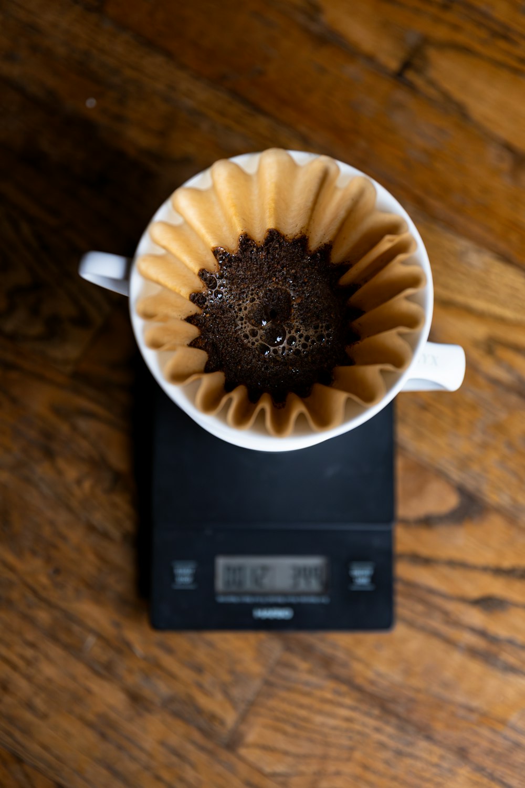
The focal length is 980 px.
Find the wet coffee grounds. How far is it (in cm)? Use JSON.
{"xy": [274, 317], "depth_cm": 41.9}
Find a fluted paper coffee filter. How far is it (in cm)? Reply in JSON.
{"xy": [292, 217], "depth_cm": 40.7}
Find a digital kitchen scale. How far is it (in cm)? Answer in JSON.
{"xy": [268, 528], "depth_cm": 47.0}
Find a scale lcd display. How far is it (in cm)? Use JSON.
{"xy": [271, 574], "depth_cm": 47.5}
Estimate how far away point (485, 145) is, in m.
0.503
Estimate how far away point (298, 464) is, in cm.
46.9
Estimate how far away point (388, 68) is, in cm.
50.2
